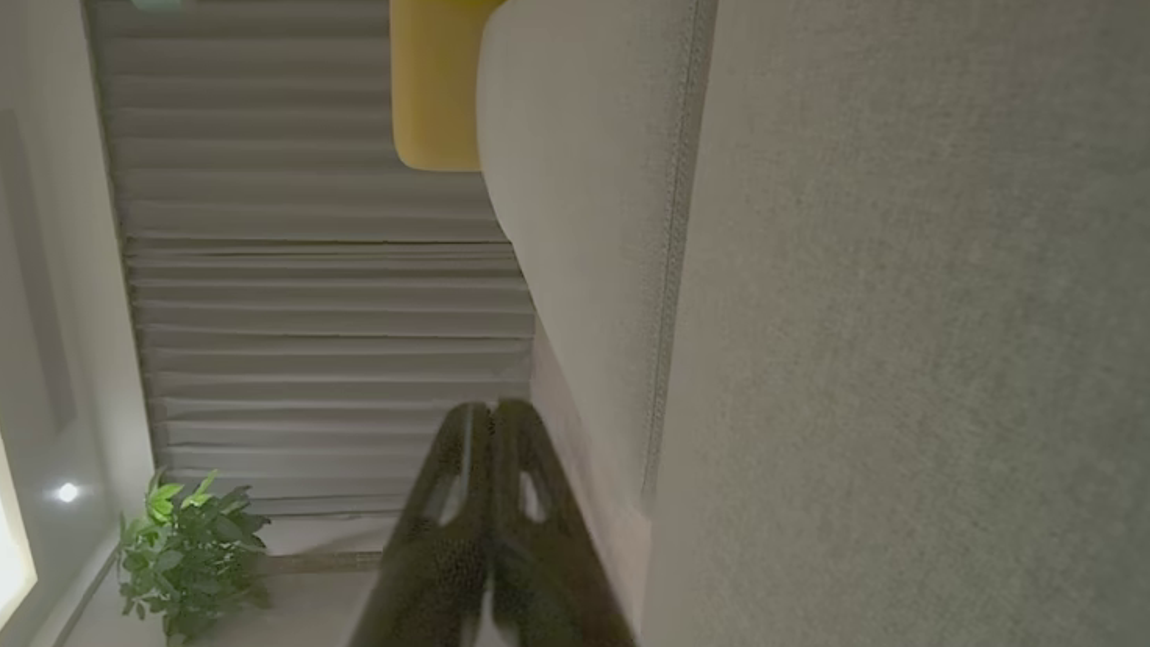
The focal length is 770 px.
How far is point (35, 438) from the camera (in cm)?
355.0
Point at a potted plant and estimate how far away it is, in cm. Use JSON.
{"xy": [191, 561], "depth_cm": 335.7}
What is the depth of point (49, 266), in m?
3.665
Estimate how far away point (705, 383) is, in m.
0.335
